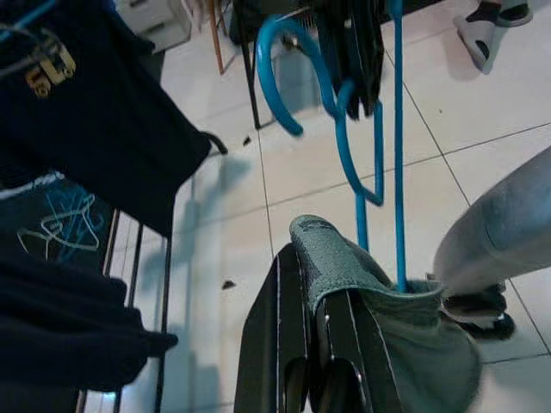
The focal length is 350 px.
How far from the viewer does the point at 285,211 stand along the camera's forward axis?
114.0cm

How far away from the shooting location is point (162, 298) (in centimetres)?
112.0

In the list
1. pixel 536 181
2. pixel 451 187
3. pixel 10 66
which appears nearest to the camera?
pixel 536 181

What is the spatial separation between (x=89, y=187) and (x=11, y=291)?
35.8cm

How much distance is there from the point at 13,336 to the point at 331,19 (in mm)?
502

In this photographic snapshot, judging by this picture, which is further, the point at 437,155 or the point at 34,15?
the point at 437,155

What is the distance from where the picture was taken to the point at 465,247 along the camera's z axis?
385 millimetres

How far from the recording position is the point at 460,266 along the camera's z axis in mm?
408

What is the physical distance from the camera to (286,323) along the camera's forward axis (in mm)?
70

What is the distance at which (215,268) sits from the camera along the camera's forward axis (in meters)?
1.115

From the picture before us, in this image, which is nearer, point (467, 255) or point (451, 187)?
point (467, 255)

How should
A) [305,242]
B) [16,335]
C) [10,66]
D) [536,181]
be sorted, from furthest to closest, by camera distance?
[10,66], [16,335], [536,181], [305,242]

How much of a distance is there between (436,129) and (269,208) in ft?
1.955

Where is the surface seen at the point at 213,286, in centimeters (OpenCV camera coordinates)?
(-20.2, 25.7, 107.8)

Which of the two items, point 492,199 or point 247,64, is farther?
point 247,64

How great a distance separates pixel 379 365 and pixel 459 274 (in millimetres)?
415

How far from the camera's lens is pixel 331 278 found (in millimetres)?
78

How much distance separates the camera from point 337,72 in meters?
0.178

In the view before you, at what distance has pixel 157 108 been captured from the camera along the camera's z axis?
35.40 inches

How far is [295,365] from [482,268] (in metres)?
0.387

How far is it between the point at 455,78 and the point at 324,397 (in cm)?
136.1

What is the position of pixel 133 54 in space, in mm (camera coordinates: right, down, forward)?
(-335, -347, 796)

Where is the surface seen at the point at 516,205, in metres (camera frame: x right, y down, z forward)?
(0.211, 0.001, 0.304)
